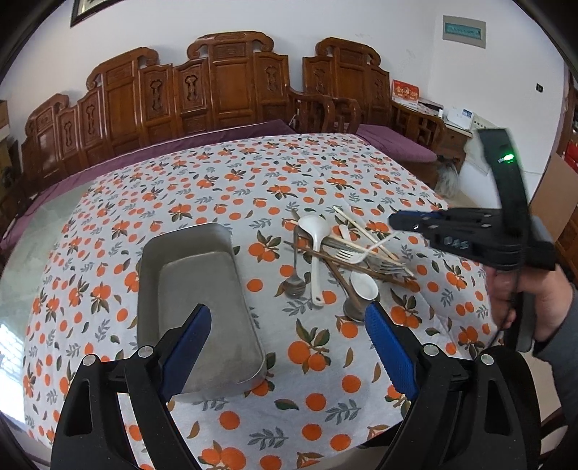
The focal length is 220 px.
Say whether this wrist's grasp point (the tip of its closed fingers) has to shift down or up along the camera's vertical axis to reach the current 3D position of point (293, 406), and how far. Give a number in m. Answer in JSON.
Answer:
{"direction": "down", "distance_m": 0.127}

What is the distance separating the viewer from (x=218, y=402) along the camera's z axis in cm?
17.9

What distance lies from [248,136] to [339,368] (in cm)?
110.2

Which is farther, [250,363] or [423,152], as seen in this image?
[423,152]

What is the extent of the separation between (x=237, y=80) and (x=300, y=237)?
48.26 inches

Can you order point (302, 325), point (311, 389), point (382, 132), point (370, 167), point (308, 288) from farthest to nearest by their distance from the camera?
point (382, 132) > point (370, 167) > point (308, 288) > point (302, 325) > point (311, 389)

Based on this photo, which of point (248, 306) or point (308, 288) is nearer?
point (248, 306)

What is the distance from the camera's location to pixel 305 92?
1.211 metres

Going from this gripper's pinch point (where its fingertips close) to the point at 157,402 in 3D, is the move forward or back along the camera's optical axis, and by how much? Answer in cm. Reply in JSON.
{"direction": "back", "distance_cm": 8.5}

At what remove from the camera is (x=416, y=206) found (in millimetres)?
441

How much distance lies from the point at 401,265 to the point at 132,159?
1.260 meters

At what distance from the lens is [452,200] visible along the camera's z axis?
1480mm

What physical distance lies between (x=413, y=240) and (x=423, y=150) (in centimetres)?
102.7

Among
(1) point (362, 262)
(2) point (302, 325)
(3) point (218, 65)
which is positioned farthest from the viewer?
(3) point (218, 65)

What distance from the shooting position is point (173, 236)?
0.278 metres

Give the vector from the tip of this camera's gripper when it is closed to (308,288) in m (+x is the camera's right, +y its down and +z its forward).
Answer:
(0.026, 0.021, 0.157)

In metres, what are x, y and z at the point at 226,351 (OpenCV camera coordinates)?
(-0.069, 0.117, 0.221)

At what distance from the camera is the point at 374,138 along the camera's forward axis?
1.037 metres

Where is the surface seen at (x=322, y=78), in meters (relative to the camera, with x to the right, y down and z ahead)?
(0.226, -1.106, 1.157)

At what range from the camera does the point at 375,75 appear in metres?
1.186

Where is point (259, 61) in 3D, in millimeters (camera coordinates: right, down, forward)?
(-177, -1118, 994)

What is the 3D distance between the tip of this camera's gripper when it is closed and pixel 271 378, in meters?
0.128

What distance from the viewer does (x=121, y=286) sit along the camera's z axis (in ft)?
0.874

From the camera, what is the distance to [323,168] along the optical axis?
1.748 feet

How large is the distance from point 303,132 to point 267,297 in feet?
3.385

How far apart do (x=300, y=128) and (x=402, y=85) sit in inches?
42.17

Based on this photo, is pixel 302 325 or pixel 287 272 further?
pixel 287 272
